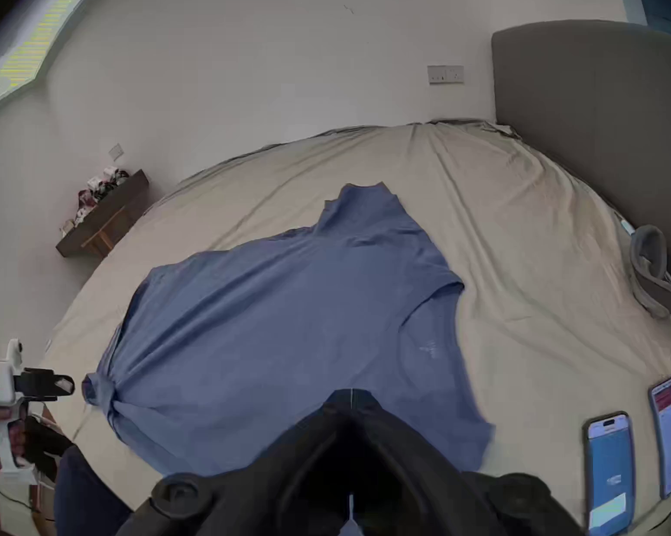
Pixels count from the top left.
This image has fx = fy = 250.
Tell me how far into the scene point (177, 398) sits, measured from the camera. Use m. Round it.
0.27
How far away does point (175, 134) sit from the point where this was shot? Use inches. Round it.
48
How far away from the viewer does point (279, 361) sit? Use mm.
288
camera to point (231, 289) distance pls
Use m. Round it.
0.42
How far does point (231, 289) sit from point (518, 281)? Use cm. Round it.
47
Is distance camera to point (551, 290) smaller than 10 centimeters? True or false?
False
